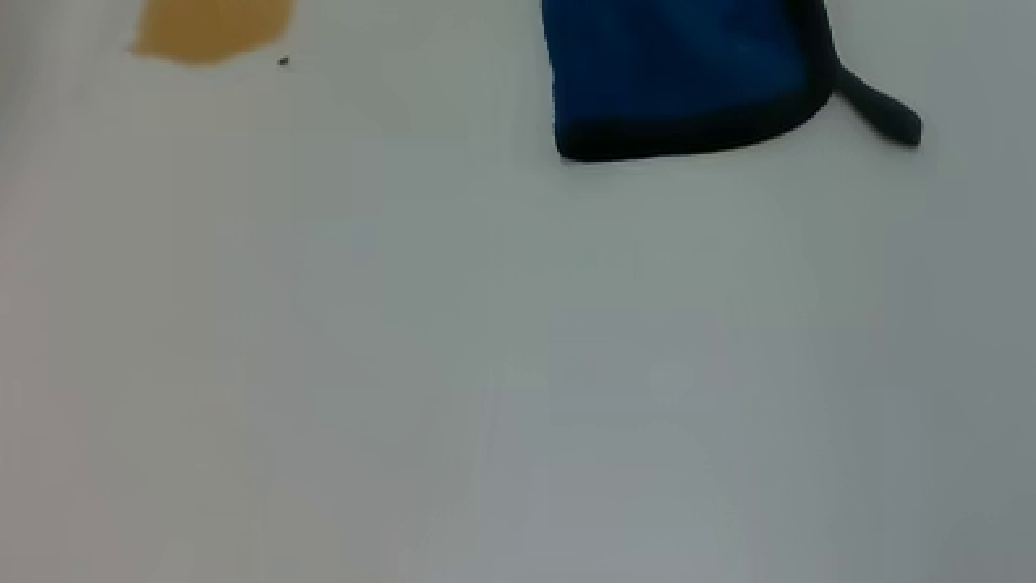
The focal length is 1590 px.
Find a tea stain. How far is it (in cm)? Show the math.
Position in the image: (210, 9)
Endpoints: (142, 11), (294, 11)
Apparent span = 294 − 142 = 152 px
Real span ≈ 5.8 cm
Depth = focal length × real span / apparent span = 1590 × 5.8 / 152 = 60.7 cm
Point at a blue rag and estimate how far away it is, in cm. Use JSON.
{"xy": [665, 14], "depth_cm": 58.3}
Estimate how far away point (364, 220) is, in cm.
55.6
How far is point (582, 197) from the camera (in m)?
0.555
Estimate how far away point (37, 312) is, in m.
0.544
